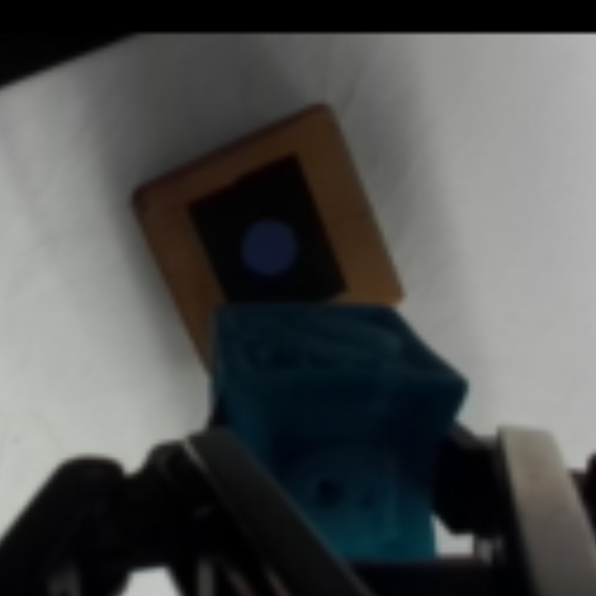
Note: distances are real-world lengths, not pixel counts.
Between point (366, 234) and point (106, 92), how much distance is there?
0.134 metres

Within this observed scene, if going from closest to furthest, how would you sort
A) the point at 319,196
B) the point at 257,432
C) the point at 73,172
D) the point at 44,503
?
the point at 44,503 < the point at 257,432 < the point at 319,196 < the point at 73,172

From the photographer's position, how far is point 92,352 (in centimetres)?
27.1

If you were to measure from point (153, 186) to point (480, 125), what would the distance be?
0.150 meters

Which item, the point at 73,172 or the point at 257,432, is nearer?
the point at 257,432

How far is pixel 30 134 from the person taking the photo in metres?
0.256

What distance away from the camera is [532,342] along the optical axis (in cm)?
29.5

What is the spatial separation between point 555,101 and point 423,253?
0.280 ft

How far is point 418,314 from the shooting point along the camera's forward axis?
28.7 cm

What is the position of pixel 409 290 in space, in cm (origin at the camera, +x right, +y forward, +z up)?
(5.1, 28.5, 0.3)

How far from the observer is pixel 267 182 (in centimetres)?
23.5

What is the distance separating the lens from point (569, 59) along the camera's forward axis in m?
0.280

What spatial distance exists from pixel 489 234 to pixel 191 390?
0.159 meters

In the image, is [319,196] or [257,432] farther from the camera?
[319,196]

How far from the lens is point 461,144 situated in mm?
280

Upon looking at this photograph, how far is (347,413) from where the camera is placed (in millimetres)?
131

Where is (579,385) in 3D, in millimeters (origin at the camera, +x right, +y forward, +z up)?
(134, 300, -43)

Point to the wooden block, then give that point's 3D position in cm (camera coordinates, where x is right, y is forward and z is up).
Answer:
(271, 229), at (-1.1, 23.7, 2.8)

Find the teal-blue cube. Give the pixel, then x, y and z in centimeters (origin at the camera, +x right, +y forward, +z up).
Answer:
(333, 423), at (0.8, 13.0, -2.8)
